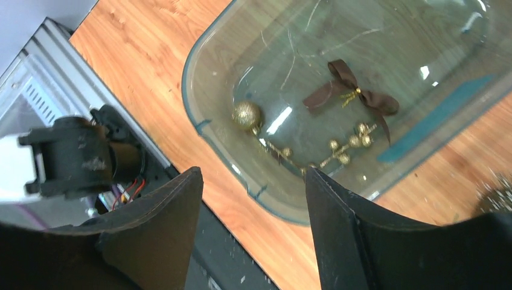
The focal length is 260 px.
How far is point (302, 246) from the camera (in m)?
0.33
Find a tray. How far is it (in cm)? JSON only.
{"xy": [199, 60], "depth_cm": 29.5}
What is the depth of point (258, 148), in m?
0.35
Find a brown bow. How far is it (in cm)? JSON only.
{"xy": [377, 101], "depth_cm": 30.7}
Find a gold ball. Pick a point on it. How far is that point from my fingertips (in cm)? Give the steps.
Where the fingertips would meet: at (243, 175), depth ≈ 14.9 cm
Gold ball: at (247, 113), depth ≈ 32.7 cm
Ahead = object depth − fingertip depth = 32.7 − 14.9 = 17.8 cm
Right of the fingertips ≈ -0.1 cm
Down from the fingertips ≈ -5.5 cm
Straight-line distance = √(ahead² + right² + down²) = √(17.8² + (-0.1)² + (-5.5)²) = 18.6 cm
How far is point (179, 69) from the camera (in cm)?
39.0
